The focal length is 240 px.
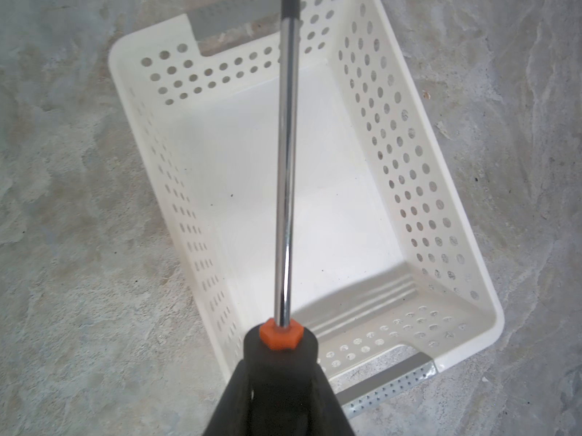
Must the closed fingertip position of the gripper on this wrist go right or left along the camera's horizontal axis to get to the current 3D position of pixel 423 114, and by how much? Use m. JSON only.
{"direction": "right", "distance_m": 0.107}

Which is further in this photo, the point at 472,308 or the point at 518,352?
the point at 518,352

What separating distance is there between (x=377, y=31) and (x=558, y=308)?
1.141 ft

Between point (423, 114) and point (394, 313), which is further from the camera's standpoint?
point (394, 313)

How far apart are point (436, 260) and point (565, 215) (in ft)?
0.669

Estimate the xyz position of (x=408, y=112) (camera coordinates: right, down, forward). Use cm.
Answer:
(9.3, -7.8, 20.4)

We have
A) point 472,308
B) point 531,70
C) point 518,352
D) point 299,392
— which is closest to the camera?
point 299,392

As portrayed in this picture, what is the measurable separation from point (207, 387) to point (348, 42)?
1.125ft

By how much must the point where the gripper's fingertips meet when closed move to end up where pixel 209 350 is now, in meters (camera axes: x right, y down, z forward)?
(-0.077, 0.071, 0.146)

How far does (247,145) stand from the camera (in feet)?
0.848

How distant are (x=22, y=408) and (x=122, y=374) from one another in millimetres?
96

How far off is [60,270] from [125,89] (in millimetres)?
183

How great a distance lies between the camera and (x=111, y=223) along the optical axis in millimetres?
236

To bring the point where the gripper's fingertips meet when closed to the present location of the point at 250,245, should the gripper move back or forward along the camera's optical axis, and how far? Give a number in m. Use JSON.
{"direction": "forward", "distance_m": 0.159}

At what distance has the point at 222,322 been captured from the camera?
0.621 ft

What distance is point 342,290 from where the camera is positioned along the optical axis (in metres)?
0.263

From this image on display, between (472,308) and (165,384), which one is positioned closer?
(472,308)

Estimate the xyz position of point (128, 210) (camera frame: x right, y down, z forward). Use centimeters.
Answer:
(-16.5, -0.7, 23.9)

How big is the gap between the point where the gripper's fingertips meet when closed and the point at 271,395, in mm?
24

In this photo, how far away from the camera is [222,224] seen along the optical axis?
0.248 meters

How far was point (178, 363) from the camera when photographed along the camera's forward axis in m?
0.234

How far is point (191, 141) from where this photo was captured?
0.820ft

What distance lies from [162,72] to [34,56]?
0.549 feet

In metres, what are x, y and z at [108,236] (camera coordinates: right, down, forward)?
(-0.184, 0.017, 0.235)

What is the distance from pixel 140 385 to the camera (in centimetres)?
22.8

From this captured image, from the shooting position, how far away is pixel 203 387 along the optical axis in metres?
0.236

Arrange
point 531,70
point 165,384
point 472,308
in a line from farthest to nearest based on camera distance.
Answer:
1. point 531,70
2. point 165,384
3. point 472,308
